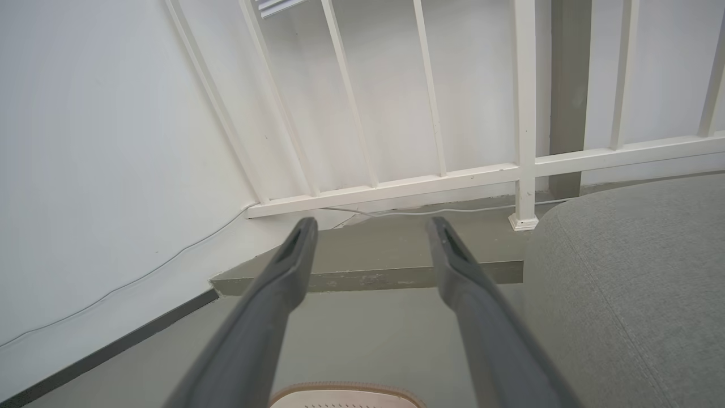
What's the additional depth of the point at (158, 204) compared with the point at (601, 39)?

approximately 13.1cm

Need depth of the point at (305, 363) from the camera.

approximately 62.9cm

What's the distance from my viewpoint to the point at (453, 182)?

approximately 70.9cm

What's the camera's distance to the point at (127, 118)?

approximately 68.8cm

